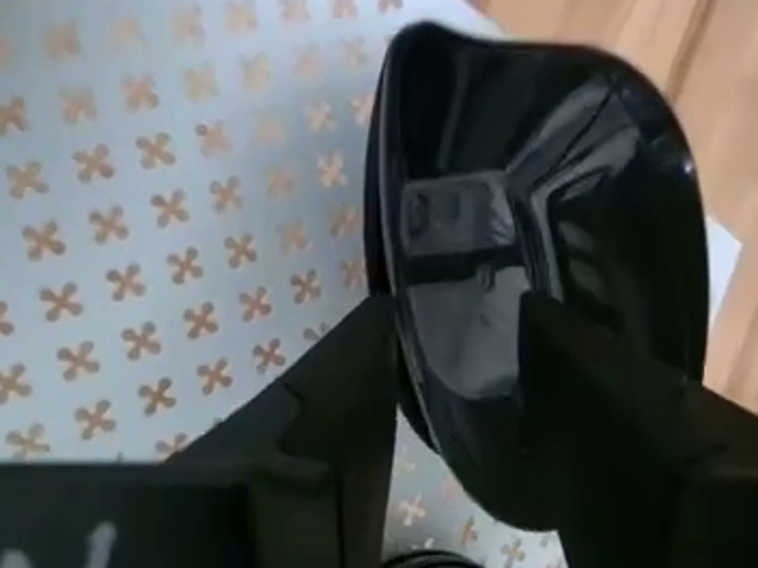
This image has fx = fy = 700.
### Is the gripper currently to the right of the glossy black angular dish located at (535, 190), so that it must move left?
No

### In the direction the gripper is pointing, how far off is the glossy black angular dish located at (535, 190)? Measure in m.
0.040 metres.

